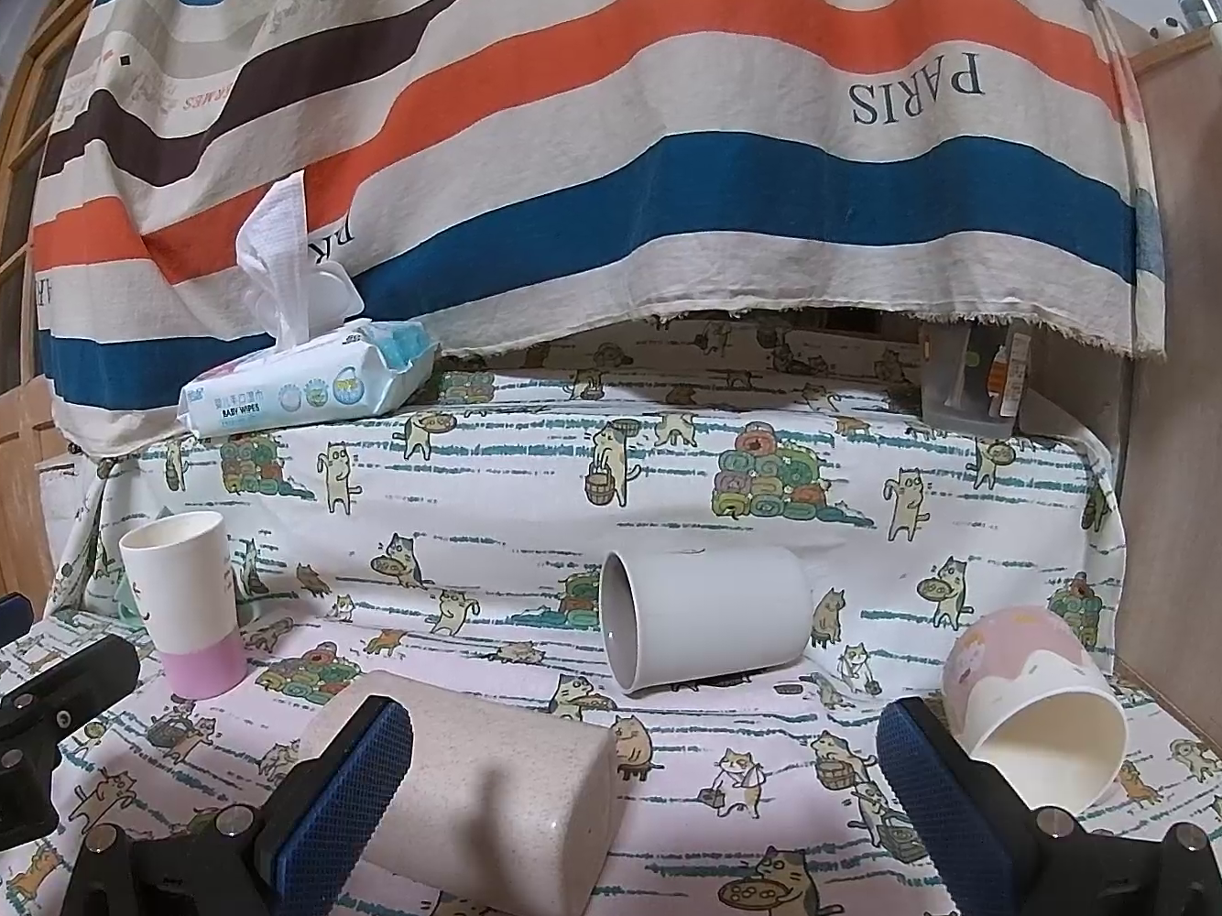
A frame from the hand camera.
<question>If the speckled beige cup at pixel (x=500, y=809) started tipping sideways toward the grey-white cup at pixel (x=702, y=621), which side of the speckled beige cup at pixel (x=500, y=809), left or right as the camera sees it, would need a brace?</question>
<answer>right</answer>
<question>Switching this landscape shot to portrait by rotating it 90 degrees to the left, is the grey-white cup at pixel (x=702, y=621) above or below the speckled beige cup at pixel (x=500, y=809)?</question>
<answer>above</answer>
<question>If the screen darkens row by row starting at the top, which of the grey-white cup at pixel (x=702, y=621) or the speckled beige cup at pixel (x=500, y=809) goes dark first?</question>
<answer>the grey-white cup</answer>
